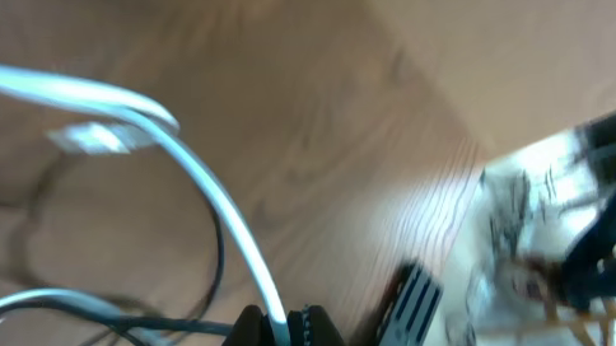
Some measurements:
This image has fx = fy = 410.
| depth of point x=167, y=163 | 417 millimeters. |
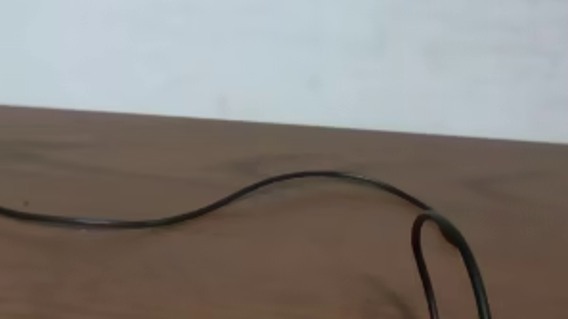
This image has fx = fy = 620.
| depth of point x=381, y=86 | 612 millimeters. |
